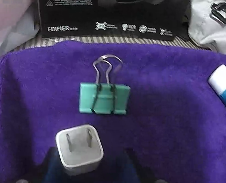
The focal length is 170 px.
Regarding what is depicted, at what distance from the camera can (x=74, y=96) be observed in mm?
150

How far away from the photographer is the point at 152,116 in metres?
0.16

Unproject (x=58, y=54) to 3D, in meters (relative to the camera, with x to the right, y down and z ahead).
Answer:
(-0.049, -0.035, 0.146)

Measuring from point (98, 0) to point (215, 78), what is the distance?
0.18m

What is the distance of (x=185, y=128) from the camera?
0.16 metres

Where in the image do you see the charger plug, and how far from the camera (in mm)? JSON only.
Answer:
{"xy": [79, 153], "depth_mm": 99}

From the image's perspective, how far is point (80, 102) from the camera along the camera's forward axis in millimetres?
140

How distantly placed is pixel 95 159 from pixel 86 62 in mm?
95

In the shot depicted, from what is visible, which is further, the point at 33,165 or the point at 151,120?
the point at 151,120

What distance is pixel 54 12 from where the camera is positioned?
0.605ft

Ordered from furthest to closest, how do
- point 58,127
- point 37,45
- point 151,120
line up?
point 37,45 > point 151,120 > point 58,127

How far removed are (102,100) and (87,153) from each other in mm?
53

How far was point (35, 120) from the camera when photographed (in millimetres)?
129

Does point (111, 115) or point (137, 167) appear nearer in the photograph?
point (137, 167)

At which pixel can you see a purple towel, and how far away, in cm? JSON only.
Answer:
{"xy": [175, 138], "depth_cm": 14.7}

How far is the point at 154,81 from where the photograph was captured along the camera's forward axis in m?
0.18

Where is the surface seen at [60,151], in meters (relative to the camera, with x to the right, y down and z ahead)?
(-0.032, 0.037, 0.095)

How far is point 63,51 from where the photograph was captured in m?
0.15

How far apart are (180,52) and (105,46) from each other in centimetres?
9.2
